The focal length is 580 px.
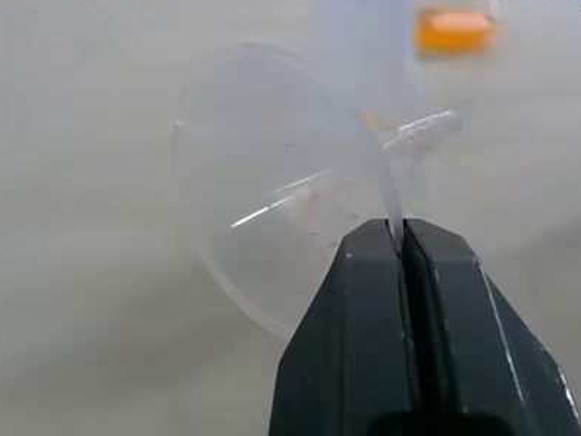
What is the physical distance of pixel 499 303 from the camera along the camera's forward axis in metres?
0.069

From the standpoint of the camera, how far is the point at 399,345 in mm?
63

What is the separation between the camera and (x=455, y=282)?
0.070m

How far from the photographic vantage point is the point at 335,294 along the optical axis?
71mm
